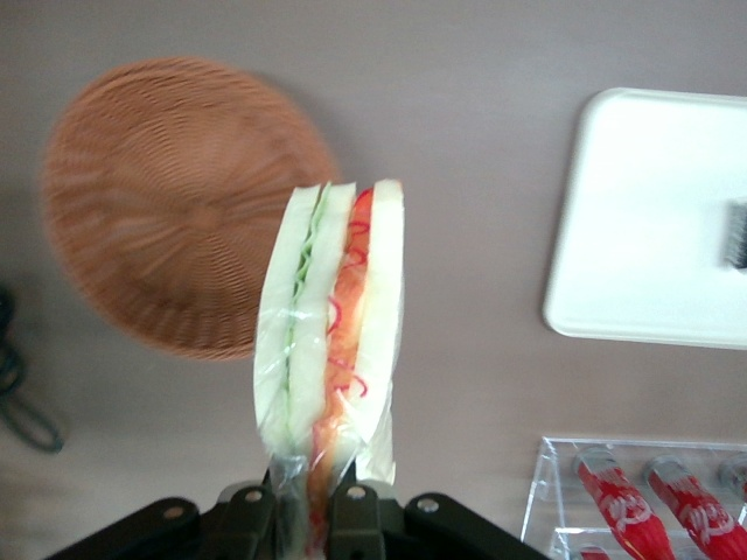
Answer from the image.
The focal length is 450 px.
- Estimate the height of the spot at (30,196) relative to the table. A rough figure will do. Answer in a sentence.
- Relative to the table, the height of the spot at (30,196) is 0 cm.
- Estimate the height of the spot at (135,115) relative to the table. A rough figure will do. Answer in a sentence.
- The spot at (135,115) is 3 cm above the table.
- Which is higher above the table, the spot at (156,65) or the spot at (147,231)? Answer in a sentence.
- The one that's higher is the spot at (156,65).
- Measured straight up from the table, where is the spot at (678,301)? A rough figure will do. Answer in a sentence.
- The spot at (678,301) is 0 cm above the table.
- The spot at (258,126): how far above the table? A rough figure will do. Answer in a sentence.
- Measured up from the table, the spot at (258,126) is at 2 cm.
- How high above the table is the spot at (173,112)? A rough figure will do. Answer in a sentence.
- The spot at (173,112) is 2 cm above the table.
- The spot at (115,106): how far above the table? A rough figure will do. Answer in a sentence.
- Measured up from the table, the spot at (115,106) is at 4 cm.
